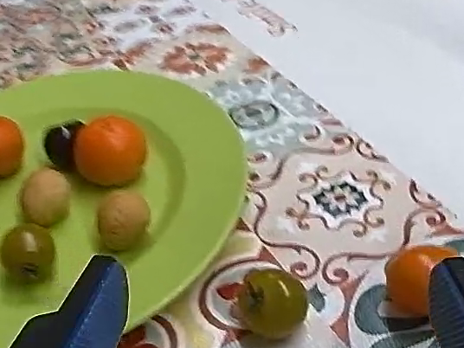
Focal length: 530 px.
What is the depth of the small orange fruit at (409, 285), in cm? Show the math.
Actual span ≈ 3.0 cm
Edge pixels: (397, 312), (428, 245)
Span in pixels = √((428 - 397)² + (312 - 245)²) = 74 px
Depth = focal length × actual span / span in pixels = 530 × 3.0 / 74 = 21.5 cm
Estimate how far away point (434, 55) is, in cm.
39.9
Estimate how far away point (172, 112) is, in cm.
31.2
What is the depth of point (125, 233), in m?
0.230
